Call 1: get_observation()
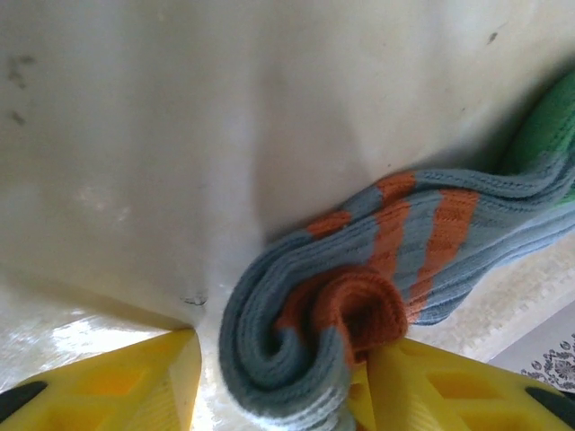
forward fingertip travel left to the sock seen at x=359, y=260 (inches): 0.2
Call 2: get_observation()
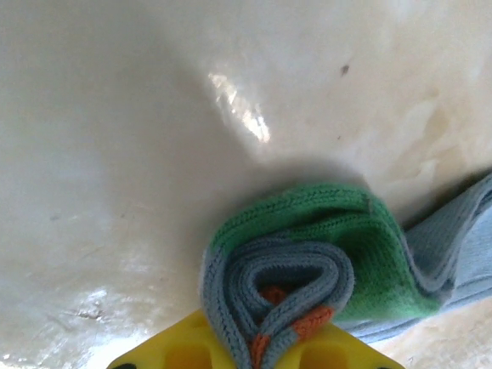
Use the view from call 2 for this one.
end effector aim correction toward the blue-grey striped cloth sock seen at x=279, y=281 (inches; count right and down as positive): [0.2, -0.7]
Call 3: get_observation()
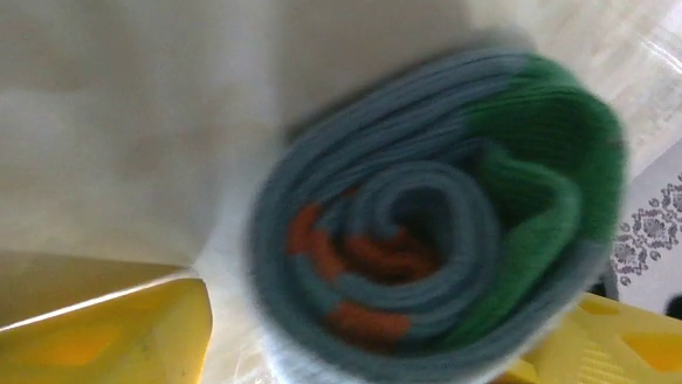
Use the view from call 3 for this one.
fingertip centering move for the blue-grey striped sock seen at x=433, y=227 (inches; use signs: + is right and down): [0.4, -0.8]
